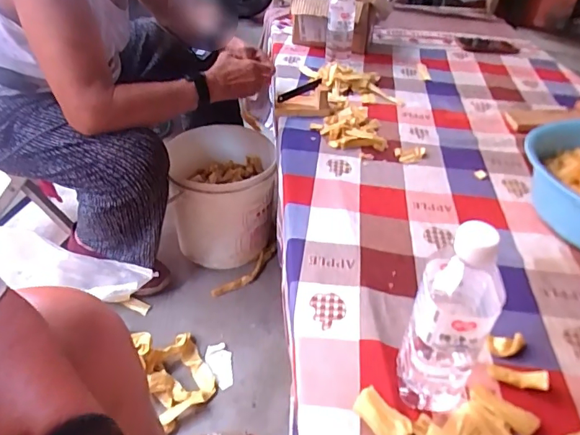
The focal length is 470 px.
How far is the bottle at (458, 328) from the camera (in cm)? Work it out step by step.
Edge pixels: (490, 224), (416, 409)
True span ≈ 18.0 cm
Apparent span = √((490 - 416)² + (409 - 224)²) = 199 px
Depth = focal length · true span / apparent span = 470 · 18.0 / 199 = 42.5 cm
